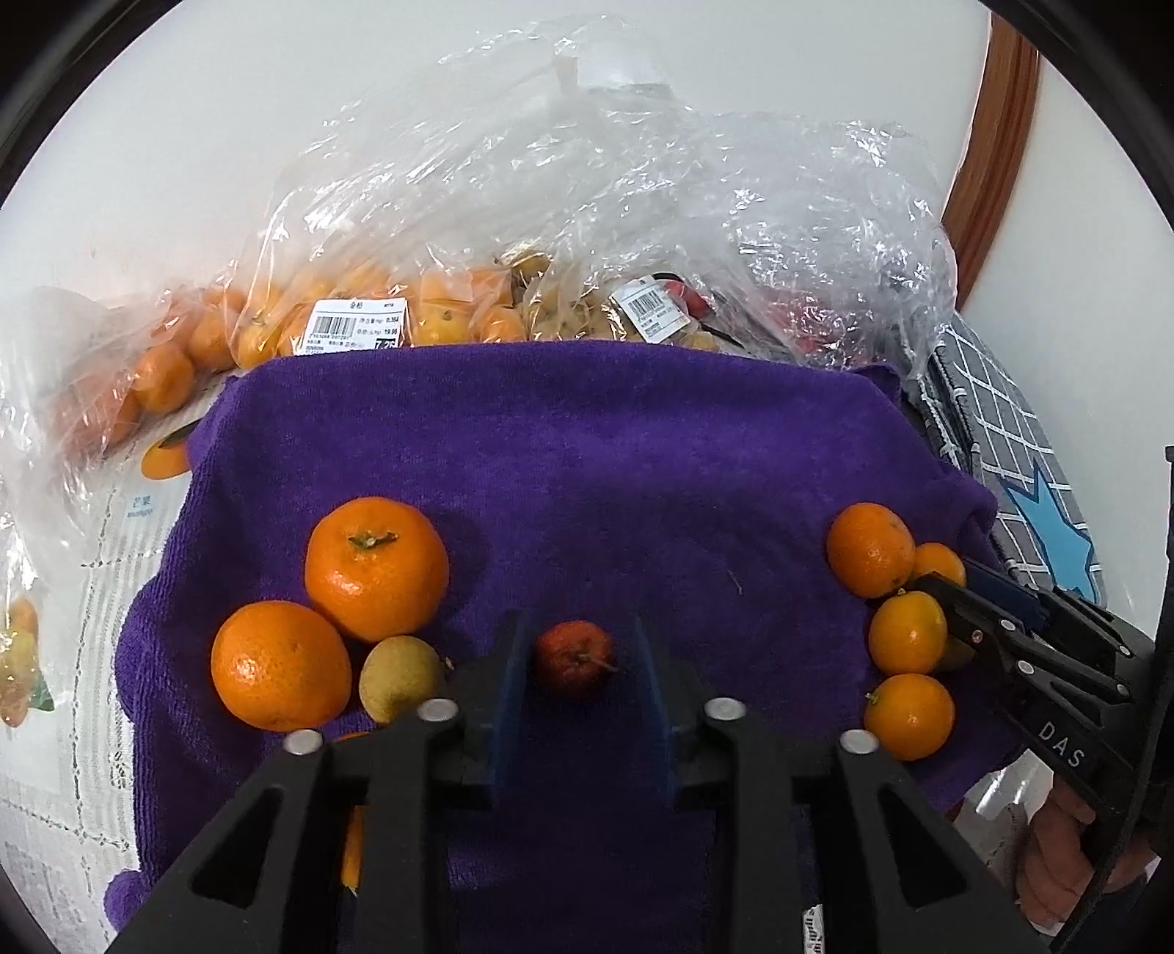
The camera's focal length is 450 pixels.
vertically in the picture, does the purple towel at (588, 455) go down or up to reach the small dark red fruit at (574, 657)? down
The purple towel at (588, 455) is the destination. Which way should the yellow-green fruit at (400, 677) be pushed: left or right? right
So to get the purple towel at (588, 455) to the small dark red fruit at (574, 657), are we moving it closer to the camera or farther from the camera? closer
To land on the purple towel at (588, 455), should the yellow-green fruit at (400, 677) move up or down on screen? up
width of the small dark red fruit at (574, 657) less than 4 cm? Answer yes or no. yes
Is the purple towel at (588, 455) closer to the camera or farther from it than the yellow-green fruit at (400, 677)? farther
